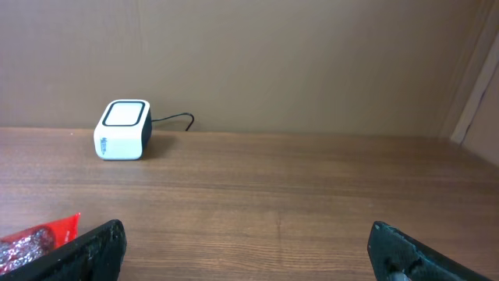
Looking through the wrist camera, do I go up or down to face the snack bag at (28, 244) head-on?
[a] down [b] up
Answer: a
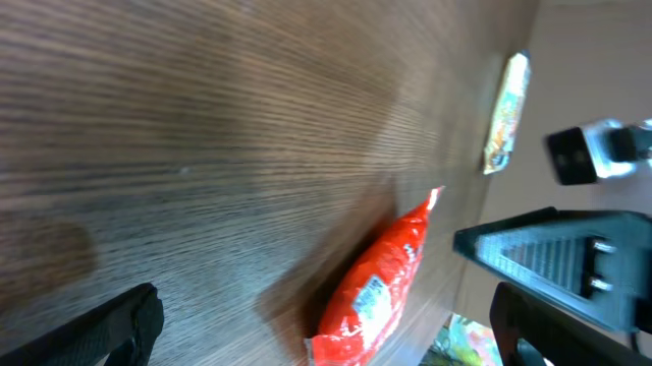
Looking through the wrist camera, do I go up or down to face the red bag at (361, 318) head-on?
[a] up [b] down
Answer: b
